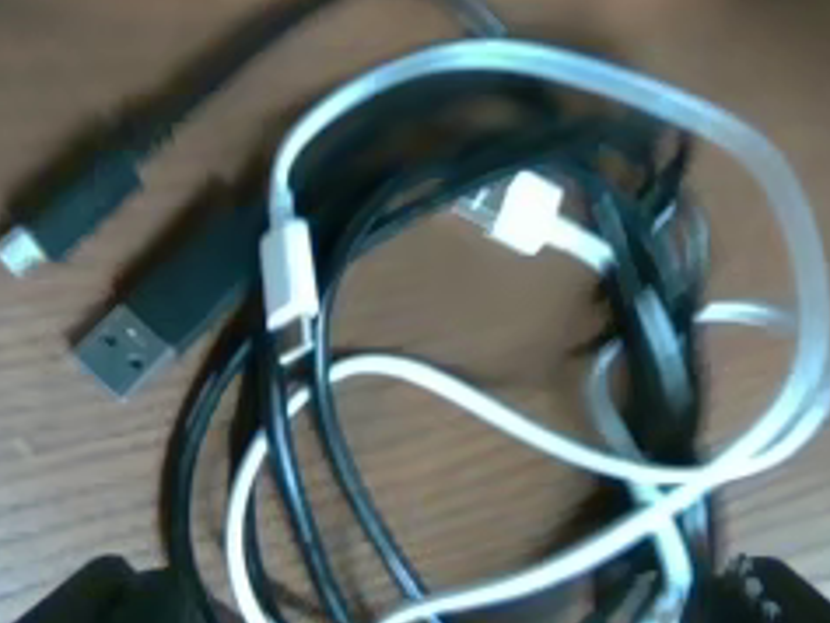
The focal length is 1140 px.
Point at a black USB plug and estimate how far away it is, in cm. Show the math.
Pixel: (187, 288)
Opposite edges: (97, 377), (263, 211)
Apparent size = √((263 - 97)² + (377 - 211)²) = 235 px
Actual size ≈ 4.2 cm
Depth = focal length × actual size / apparent size = 1140 × 4.2 / 235 = 20.4 cm
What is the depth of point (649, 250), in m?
0.262
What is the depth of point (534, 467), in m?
0.261
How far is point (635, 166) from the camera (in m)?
0.269
